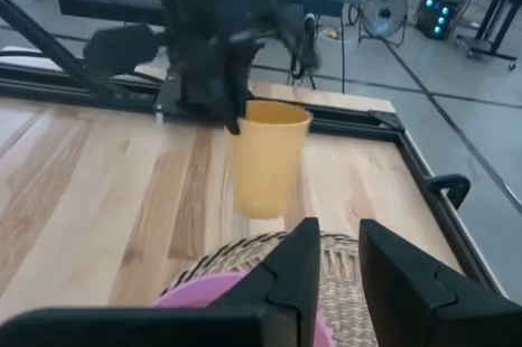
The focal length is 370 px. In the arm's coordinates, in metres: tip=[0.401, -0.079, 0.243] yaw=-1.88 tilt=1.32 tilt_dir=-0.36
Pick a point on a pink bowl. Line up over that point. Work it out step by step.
Pink bowl: pixel (194, 293)
Going straight down, the gripper lands: below the image
Gap right in the image ≈ -0.060 m
Gap up in the image ≈ 0.095 m
Image right, in the arm's axes = (cos(yaw), sin(yaw)) = (cos(-1.88), sin(-1.88)) = (-0.304, -0.953)
Image up, in the arm's axes = (-sin(yaw), cos(yaw)) = (0.953, -0.304)
Move = gap right * image right + gap up * image up = -0.060 * (-0.304, -0.953) + 0.095 * (0.953, -0.304) = (0.109, 0.028) m
Target = tip + move = (0.401, -0.079) + (0.109, 0.028) = (0.510, -0.051) m
Distance to move = sqrt(0.109^2 + 0.028^2) = 0.113 m
Lined up before moving (within 0.02 m)? 0.113 >= 0.02, so no
